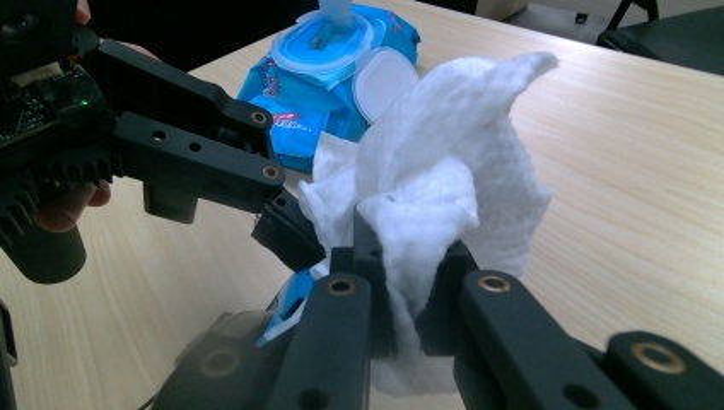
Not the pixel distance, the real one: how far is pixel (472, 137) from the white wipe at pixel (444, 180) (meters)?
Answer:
0.011 m
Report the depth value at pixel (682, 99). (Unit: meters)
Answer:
0.325 m
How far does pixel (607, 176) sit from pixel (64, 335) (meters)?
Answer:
0.400 m
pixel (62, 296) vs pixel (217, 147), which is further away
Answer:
pixel (62, 296)
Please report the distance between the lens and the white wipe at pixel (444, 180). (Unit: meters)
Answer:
0.076 m
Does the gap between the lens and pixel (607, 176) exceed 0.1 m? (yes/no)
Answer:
yes
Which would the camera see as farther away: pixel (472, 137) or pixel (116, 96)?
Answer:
pixel (116, 96)
